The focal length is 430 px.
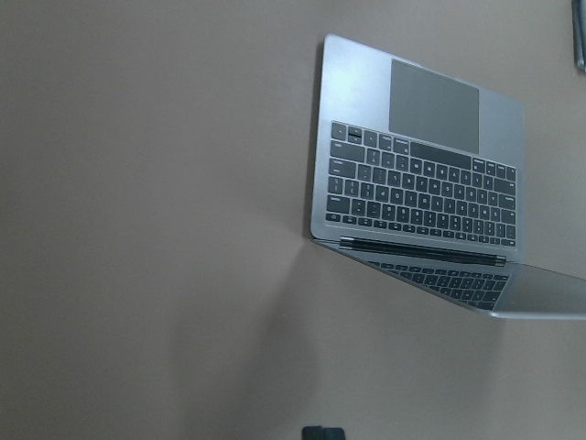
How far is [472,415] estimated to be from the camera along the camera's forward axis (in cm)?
48.6

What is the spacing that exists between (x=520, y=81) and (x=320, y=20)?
311 millimetres

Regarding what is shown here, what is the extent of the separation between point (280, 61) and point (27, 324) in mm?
313

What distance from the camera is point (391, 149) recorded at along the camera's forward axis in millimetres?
457

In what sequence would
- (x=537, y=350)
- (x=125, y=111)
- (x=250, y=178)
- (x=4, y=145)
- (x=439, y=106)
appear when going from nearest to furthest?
(x=4, y=145), (x=125, y=111), (x=250, y=178), (x=439, y=106), (x=537, y=350)

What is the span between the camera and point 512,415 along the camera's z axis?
20.28 inches

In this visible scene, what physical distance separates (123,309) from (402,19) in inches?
16.87

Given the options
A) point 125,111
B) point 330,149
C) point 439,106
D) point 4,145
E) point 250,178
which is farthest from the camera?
point 439,106

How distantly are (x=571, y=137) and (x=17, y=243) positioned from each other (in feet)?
2.276

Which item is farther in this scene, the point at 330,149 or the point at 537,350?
the point at 537,350

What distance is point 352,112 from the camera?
1.437ft

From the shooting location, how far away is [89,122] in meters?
0.337

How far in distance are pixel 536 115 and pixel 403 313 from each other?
0.352m

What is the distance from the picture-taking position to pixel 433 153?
0.482 meters

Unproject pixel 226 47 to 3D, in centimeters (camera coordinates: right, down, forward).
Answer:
(-6.2, -16.2, 39.4)

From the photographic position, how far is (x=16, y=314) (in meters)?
0.305

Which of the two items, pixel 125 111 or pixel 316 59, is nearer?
pixel 125 111

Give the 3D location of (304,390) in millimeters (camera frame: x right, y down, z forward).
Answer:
(10, 157, 398)

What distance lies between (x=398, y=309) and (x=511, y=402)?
20.8 cm

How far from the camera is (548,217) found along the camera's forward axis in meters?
0.578

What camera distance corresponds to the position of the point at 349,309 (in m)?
0.427

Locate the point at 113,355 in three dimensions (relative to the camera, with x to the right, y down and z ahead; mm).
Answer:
(-139, 103, 330)

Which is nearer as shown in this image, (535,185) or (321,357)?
(321,357)
